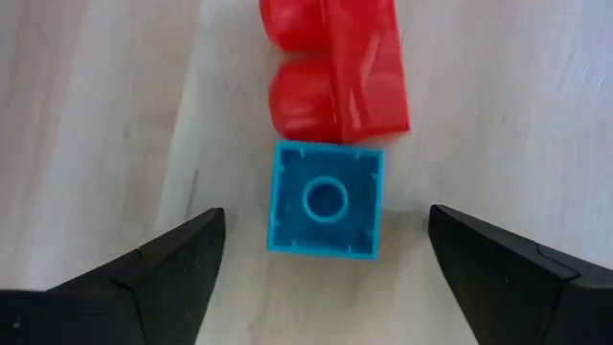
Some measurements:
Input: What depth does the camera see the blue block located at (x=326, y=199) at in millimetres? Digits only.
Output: 95
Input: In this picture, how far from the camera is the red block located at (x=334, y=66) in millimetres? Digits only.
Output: 87
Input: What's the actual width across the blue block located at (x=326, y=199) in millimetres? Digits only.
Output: 32
